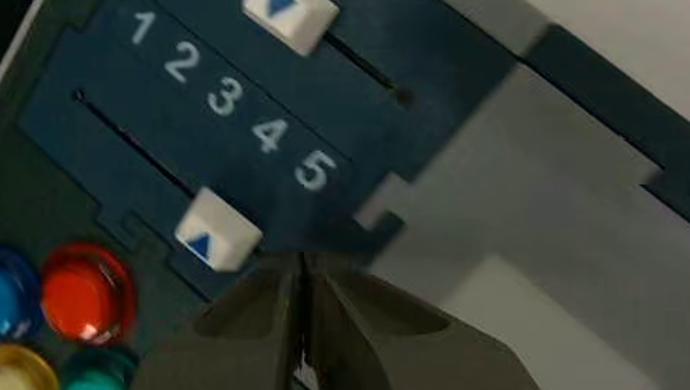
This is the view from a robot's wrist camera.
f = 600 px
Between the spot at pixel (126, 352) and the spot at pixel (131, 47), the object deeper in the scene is the spot at pixel (126, 352).
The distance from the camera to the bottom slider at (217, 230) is 14.6 cm.
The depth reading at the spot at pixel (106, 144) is 16.1 cm.
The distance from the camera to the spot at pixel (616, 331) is 14.8 cm.
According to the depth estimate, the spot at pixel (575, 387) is 15.3 cm from the camera.
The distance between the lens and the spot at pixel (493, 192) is 14.6 cm.
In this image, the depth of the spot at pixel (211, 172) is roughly 15.7 cm.
